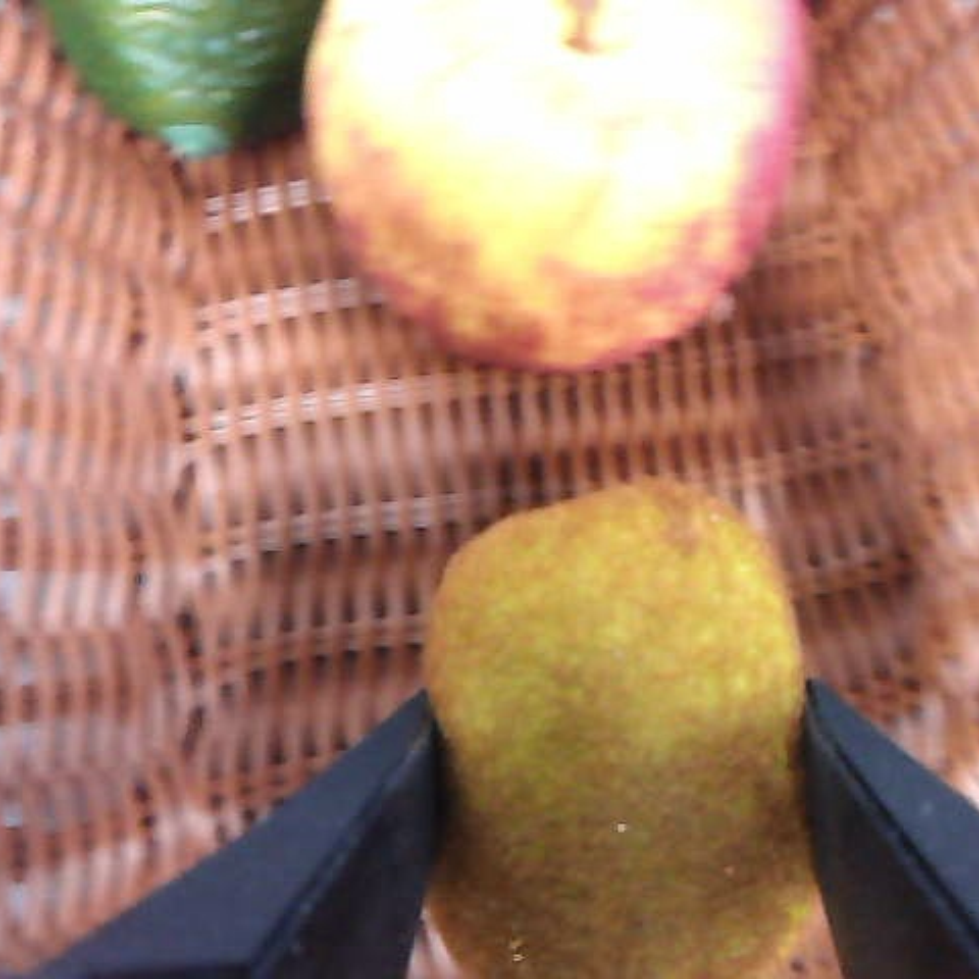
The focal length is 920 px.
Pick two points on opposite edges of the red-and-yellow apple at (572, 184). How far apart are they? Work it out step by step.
Physical size ~ 6.5 cm
Edge pixels: (325, 184), (782, 184)
Size in pixels = 782 - 325 = 457 px
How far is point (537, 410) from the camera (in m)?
0.17
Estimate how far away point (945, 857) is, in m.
0.08
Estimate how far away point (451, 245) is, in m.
0.12
